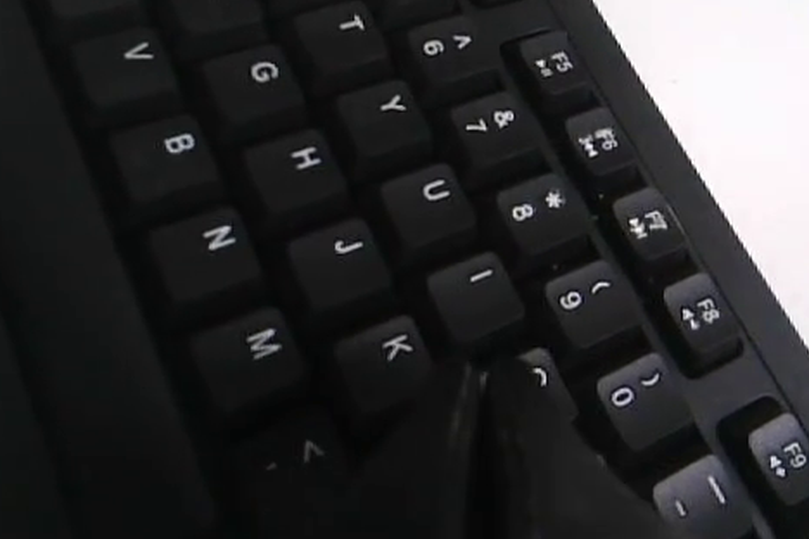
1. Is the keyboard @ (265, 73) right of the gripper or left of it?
left
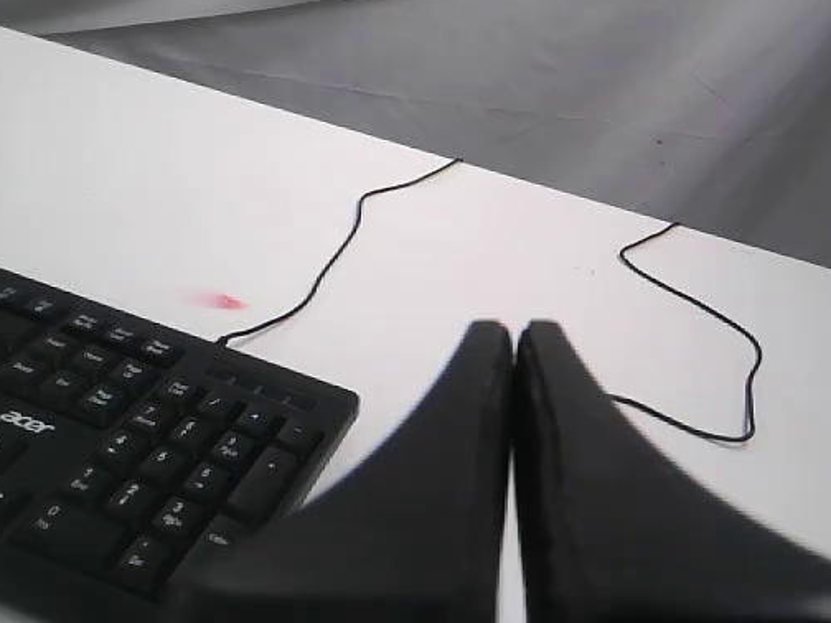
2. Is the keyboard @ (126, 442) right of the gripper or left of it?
left
